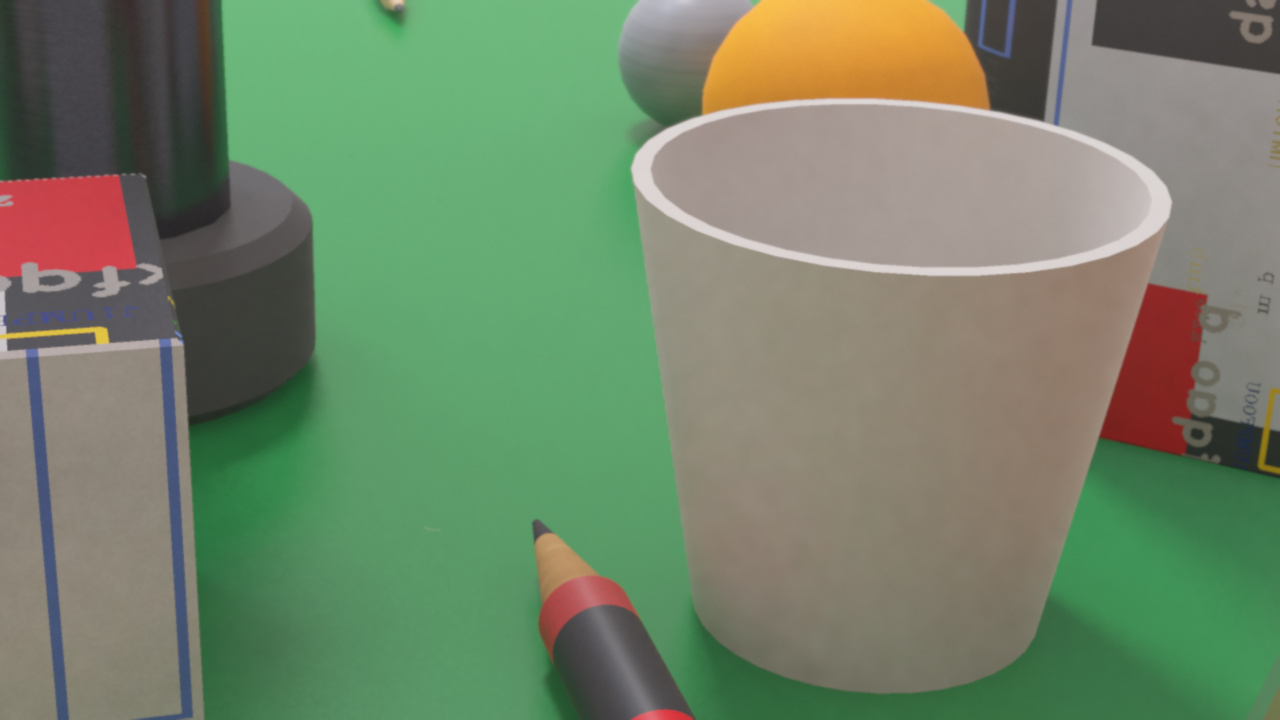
is the camera less than 10 centimeters away from the cup near <886, 389>
Answer: no
Checking: how far is the ball near <674, 53> from my camera right now?
Answer: 60.1 centimeters
The point at <706, 22> or the point at <773, 39>: which one is nearer the camera?
Answer: the point at <773, 39>
I need to know: is the point at <2, 439> nearer the camera than the point at <262, 234> is?
Answer: yes
From where this photo was taken, how far away is the point at <36, 22>?
Answer: 41.8 centimeters
I'm wondering how far the ball near <674, 53> is from the cup near <886, 389>.
Answer: 28.9 centimeters
How far does the point at <65, 363> lie from the point of view of this shot?
Answer: 29.8 centimeters
